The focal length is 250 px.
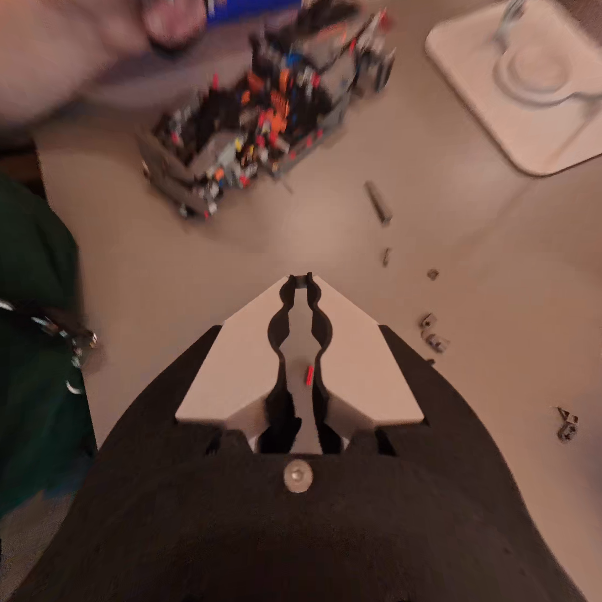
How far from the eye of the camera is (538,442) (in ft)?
0.661

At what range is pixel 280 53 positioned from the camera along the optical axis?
23.0 centimetres

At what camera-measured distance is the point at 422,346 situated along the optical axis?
8.68 inches

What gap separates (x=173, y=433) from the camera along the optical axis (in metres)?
0.060

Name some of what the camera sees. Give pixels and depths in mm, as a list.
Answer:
- model [260, 130]: 237 mm

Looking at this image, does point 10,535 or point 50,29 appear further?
point 10,535

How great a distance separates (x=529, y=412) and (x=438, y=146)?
0.872 ft

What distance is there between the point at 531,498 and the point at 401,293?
183mm

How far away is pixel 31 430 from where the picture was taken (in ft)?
0.655

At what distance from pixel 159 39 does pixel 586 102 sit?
431 mm

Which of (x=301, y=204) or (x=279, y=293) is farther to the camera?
(x=301, y=204)

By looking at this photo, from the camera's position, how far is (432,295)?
0.758 ft

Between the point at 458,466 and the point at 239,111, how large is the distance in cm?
28.9

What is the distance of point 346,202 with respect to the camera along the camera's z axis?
256mm

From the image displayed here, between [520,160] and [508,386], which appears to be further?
[520,160]

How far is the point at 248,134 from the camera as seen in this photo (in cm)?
23.2

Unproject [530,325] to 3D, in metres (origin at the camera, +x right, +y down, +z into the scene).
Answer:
(0.202, 0.022, 0.222)

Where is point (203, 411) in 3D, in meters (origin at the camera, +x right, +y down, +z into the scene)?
(-0.025, 0.028, 0.065)
